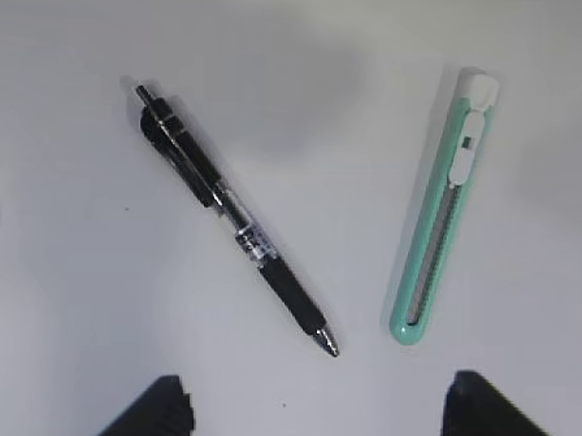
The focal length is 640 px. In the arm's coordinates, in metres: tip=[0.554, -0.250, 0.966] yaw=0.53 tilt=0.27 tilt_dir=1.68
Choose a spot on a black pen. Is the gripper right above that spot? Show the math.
Black pen: pixel (163, 127)
Spot straight below the gripper: (264, 248)
Gap right in the picture: about -0.042 m
Gap up in the picture: about 0.051 m
Picture right, in the arm's axes = (cos(yaw), sin(yaw)) = (cos(0.53), sin(0.53)) = (0.863, 0.506)
Picture up, in the arm's axes = (-sin(yaw), cos(yaw)) = (-0.506, 0.863)
Move = gap right * picture right + gap up * picture up = -0.042 * (0.863, 0.506) + 0.051 * (-0.506, 0.863) = (-0.062, 0.023) m
Goal = tip + move = (0.554, -0.250) + (-0.062, 0.023) = (0.492, -0.227) m
Length of the move = sqrt((-0.062)^2 + 0.023^2) = 0.066 m
Lined up (within 0.02 m)? 0.066 >= 0.02, so no
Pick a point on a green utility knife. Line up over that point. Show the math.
Green utility knife: pixel (477, 88)
Spot straight below the gripper: (264, 248)
Gap right in the picture: about 0.097 m
Gap up in the picture: about 0.070 m
Picture right, in the arm's axes = (cos(yaw), sin(yaw)) = (cos(0.53), sin(0.53)) = (0.863, 0.506)
Picture up, in the arm's axes = (-sin(yaw), cos(yaw)) = (-0.506, 0.863)
Move = gap right * picture right + gap up * picture up = 0.097 * (0.863, 0.506) + 0.070 * (-0.506, 0.863) = (0.048, 0.109) m
Goal = tip + move = (0.554, -0.250) + (0.048, 0.109) = (0.602, -0.141) m
Length of the move = sqrt(0.048^2 + 0.109^2) = 0.119 m
Lined up to begin with (within 0.02 m)? 0.119 >= 0.02, so no
